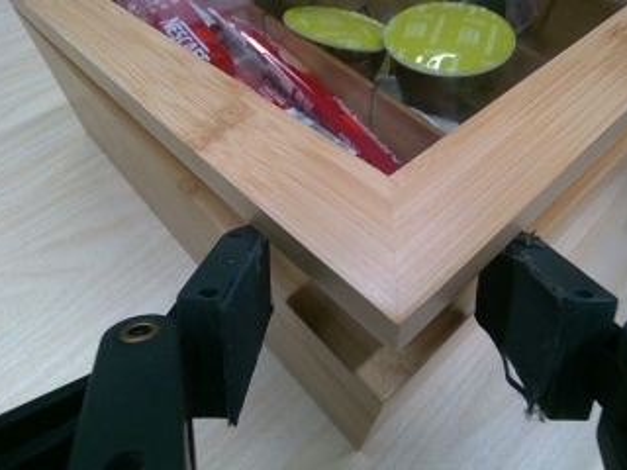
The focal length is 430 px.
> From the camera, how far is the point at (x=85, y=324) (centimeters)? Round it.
It's about 19 centimeters away.
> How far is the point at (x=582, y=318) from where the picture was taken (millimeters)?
The camera is 64 millimeters from the point at (x=582, y=318).
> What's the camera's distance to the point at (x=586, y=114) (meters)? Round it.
Approximately 0.09 meters.
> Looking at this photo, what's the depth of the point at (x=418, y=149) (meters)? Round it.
Maybe 0.15 meters.
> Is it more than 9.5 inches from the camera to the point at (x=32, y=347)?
No
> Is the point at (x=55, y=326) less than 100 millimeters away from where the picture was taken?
No
